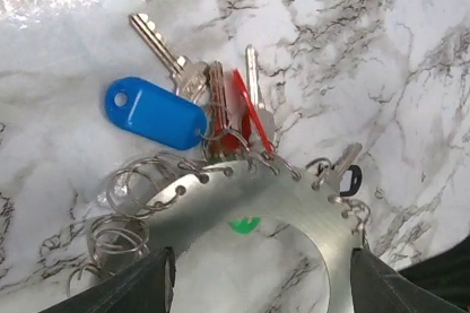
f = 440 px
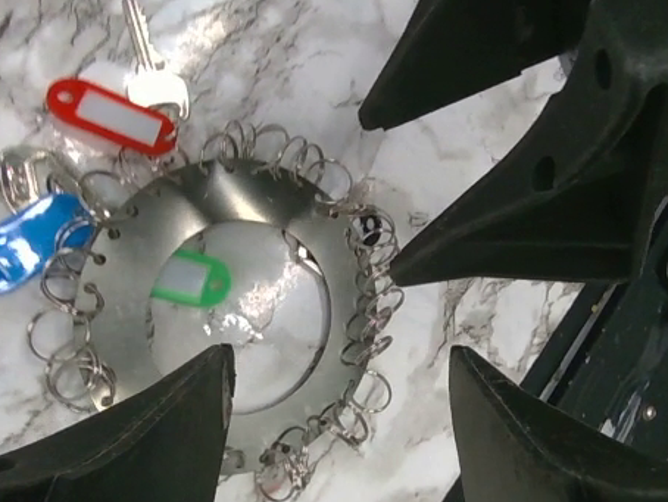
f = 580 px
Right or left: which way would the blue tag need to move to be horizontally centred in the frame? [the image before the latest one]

right

